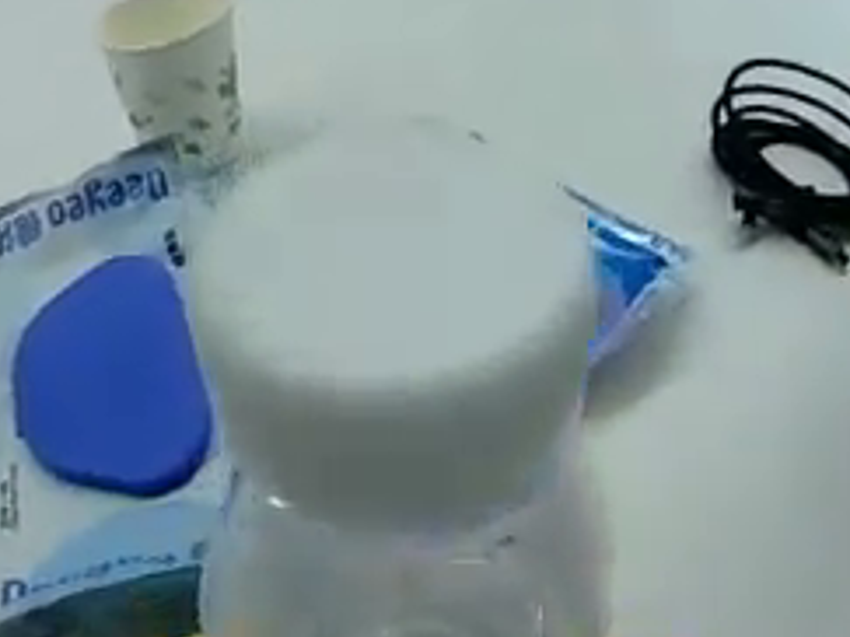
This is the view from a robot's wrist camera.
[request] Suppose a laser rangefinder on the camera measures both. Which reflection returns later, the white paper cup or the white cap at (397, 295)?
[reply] the white paper cup
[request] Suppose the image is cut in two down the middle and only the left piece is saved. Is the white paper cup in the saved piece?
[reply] yes
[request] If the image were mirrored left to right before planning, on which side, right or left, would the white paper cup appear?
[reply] right
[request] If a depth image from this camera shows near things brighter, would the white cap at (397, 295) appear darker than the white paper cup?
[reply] no
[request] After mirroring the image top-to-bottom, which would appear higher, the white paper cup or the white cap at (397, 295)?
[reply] the white cap
